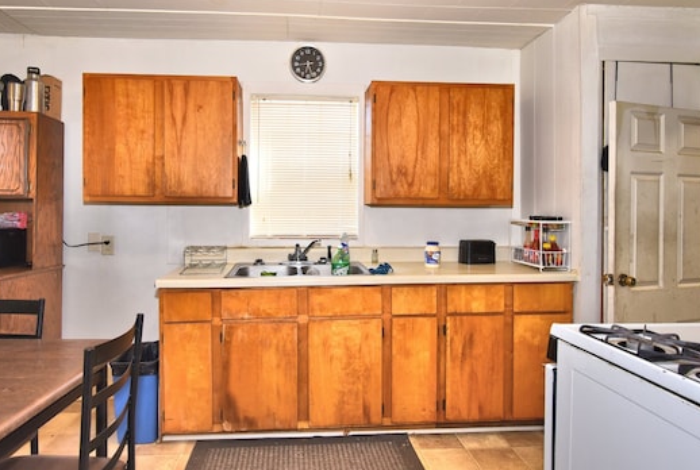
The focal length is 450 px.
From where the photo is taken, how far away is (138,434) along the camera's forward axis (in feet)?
8.45

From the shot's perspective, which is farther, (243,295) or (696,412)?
(243,295)

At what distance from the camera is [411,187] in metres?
3.07

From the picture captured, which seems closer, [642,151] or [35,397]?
[35,397]

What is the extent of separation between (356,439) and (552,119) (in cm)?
245

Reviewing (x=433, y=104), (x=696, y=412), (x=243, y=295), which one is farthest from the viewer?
(x=433, y=104)

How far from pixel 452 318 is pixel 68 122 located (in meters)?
2.98

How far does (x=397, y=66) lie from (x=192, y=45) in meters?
1.53

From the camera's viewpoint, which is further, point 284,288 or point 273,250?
point 273,250

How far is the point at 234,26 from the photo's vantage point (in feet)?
9.73

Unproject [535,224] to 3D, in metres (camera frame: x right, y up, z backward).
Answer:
(1.24, 0.07, -3.08)

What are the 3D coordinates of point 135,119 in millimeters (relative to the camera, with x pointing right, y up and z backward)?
(-1390, 750, -2809)

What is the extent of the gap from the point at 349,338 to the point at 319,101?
1759mm

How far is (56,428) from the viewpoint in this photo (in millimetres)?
2658

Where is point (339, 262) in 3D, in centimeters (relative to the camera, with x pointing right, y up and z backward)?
(-7, -18, -298)

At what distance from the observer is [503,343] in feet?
9.28

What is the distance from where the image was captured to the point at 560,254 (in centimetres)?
298

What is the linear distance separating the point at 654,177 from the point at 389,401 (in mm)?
2034

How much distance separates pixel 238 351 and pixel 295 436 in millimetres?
624

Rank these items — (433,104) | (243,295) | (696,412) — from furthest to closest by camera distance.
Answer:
(433,104)
(243,295)
(696,412)

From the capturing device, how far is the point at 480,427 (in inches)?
113

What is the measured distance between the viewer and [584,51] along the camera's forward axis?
2.80 m

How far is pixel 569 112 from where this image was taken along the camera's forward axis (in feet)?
9.61
